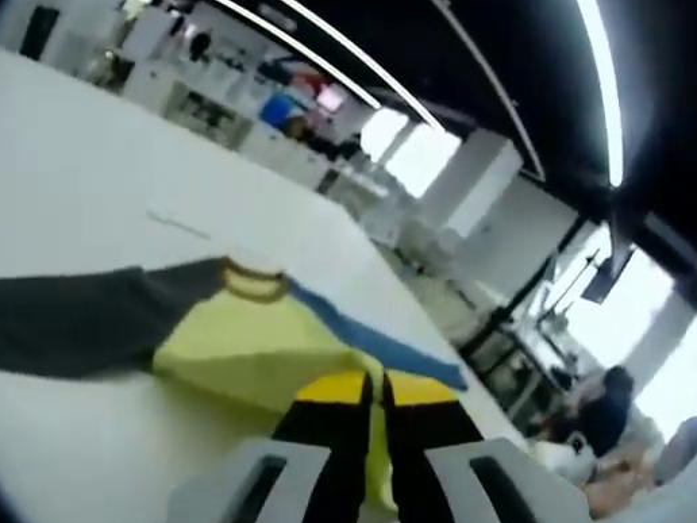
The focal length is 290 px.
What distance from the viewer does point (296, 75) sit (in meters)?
5.570

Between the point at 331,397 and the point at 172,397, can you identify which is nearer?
the point at 331,397

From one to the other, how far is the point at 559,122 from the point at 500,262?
257.3 centimetres

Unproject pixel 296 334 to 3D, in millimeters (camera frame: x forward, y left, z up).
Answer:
(412, 78, -107)

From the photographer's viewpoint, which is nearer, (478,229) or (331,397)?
(331,397)

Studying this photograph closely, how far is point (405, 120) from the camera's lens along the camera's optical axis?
5841mm

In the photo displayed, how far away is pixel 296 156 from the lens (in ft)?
7.571

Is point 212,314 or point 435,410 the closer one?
point 435,410

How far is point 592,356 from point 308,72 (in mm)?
7780

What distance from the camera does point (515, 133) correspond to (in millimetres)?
3518

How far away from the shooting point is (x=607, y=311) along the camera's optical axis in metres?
2.707

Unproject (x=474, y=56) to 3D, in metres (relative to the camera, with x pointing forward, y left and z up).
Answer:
(2.256, -1.296, 2.183)

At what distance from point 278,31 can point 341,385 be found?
7.067 metres

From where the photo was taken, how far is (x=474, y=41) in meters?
2.120

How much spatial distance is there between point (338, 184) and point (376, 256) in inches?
123.96

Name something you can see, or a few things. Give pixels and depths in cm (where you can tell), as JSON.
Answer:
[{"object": "collar", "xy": [254, 281], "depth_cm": 44.6}, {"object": "dark grey sleeve", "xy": [52, 319]}]

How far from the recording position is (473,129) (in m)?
4.397

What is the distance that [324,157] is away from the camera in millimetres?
2507
